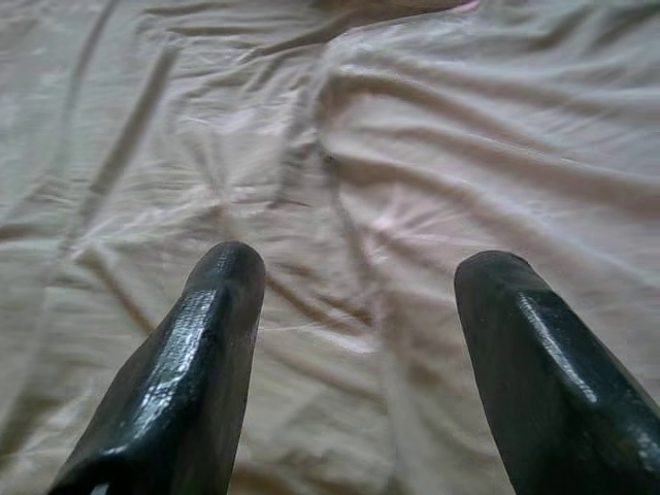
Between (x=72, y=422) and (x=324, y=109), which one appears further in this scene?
(x=324, y=109)

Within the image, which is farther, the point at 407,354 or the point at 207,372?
the point at 407,354

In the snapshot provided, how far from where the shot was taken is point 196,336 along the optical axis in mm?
63

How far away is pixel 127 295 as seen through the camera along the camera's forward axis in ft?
1.347

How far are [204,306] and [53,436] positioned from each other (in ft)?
1.245

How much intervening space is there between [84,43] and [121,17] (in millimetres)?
89

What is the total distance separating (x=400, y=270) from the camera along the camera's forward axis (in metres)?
0.303

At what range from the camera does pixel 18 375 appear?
0.376 meters

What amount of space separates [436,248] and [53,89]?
2.214ft

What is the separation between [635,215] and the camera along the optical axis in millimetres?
268

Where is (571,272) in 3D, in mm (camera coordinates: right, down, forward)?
(148, 15, 255)

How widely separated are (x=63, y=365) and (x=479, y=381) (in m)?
0.406

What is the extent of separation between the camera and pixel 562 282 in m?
0.253

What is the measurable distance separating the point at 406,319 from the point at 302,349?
11.6 centimetres

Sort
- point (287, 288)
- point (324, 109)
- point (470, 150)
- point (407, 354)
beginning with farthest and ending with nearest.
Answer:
point (324, 109) → point (287, 288) → point (470, 150) → point (407, 354)

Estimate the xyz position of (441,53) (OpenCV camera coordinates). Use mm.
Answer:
(111, -197, 417)

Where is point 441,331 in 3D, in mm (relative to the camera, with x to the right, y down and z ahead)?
(69, 53, 261)

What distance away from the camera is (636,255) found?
0.252 meters

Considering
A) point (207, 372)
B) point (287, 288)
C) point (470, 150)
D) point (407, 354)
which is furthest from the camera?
point (287, 288)

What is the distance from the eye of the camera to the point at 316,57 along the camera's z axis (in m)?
0.626

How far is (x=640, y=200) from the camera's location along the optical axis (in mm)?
272

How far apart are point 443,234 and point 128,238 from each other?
13.23 inches
